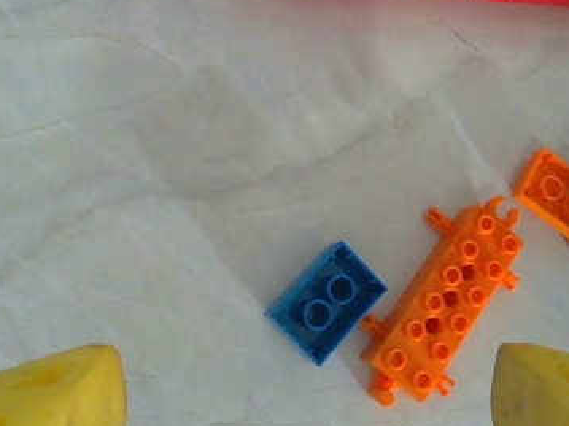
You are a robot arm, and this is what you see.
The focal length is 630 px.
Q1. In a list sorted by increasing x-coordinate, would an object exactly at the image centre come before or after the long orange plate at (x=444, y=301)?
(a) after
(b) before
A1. (b)

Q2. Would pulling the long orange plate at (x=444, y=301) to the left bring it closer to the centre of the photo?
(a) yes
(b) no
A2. (a)

